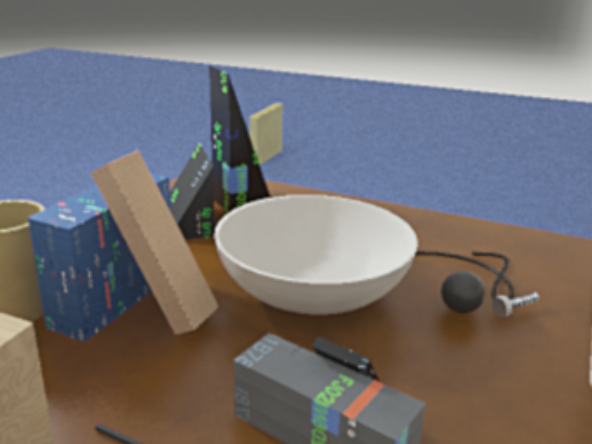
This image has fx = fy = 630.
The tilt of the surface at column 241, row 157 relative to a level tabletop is 90°.
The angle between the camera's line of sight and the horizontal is 25°.
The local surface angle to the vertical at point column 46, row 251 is 0°.
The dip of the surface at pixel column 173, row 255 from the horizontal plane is 60°.
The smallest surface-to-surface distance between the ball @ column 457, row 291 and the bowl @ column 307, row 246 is 1.4 inches.
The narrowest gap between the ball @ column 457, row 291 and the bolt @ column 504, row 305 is 0.4 inches.
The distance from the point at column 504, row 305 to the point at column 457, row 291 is 1.9 inches.
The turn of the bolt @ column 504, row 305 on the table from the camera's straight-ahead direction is 62°.
